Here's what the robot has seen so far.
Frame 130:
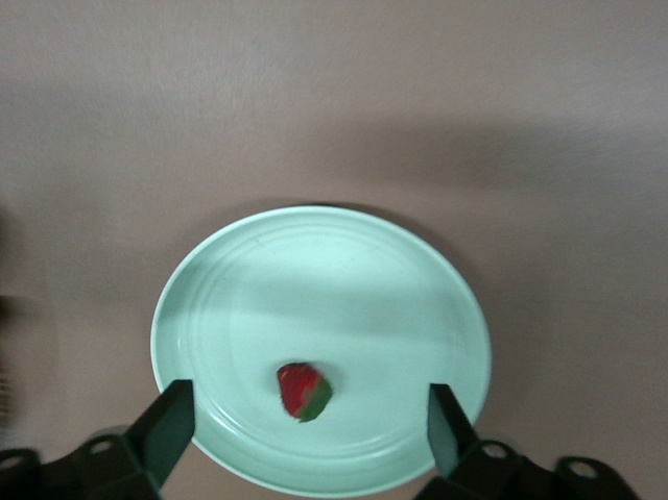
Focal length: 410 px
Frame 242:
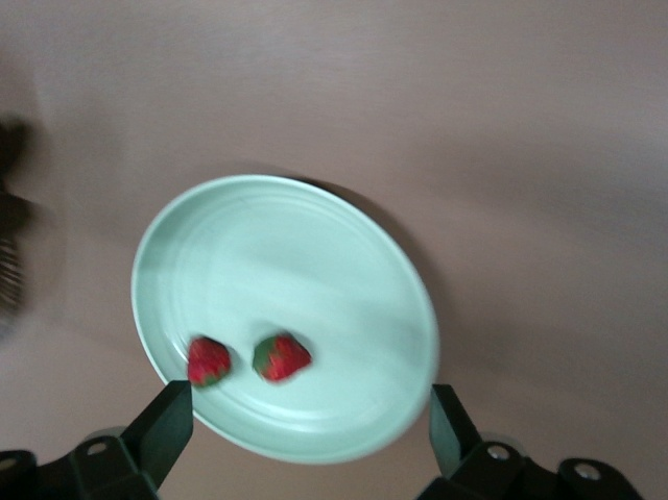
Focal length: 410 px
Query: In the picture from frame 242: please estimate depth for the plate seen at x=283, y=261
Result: 252 millimeters.
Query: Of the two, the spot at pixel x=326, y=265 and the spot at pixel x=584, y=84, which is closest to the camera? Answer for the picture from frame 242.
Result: The spot at pixel x=584, y=84.
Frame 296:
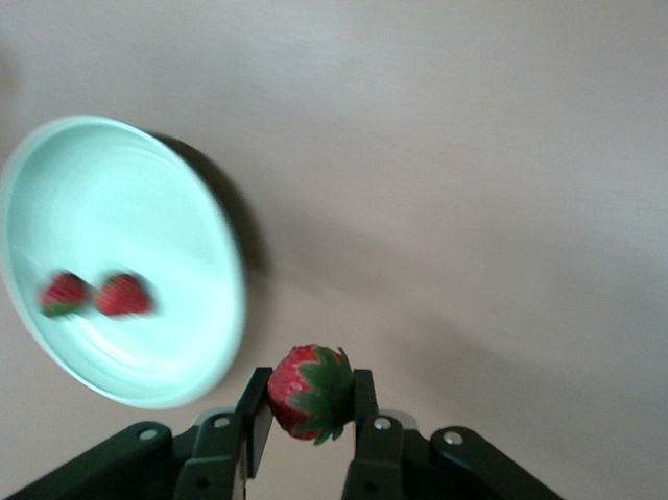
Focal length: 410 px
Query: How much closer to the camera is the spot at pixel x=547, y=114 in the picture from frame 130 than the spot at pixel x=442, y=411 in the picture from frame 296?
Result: 37 millimeters.
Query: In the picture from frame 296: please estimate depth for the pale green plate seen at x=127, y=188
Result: 274 millimeters.
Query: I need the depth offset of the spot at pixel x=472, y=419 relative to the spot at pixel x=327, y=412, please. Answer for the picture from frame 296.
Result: 108 millimeters.
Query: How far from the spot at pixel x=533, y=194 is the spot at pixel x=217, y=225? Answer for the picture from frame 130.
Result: 182 millimeters.
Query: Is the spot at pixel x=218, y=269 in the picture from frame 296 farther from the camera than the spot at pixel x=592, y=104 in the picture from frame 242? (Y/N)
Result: Y.
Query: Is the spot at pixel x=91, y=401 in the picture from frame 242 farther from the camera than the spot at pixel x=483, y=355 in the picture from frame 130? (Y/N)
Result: Y.
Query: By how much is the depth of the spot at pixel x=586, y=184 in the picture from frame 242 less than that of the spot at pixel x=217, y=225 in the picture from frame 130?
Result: 39 millimeters.
